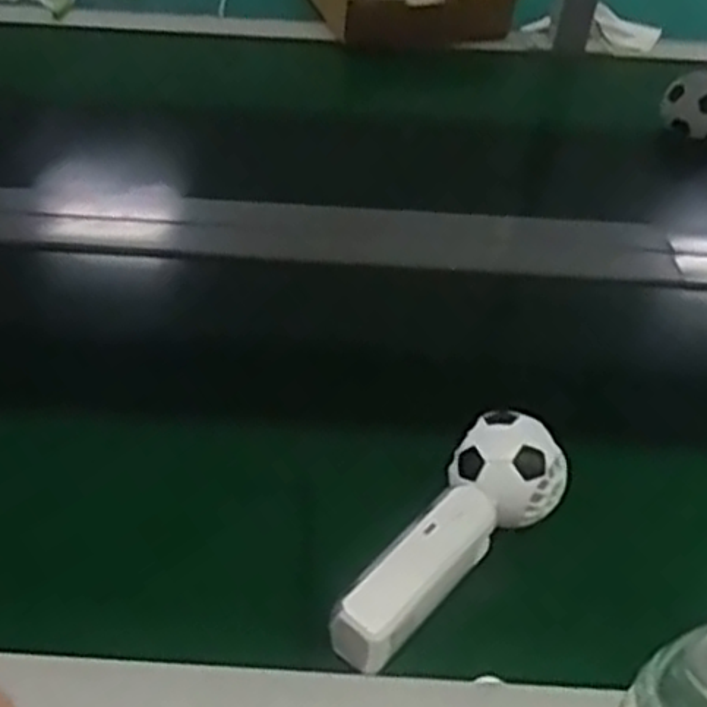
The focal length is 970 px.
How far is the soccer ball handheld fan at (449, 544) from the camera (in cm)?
50.6
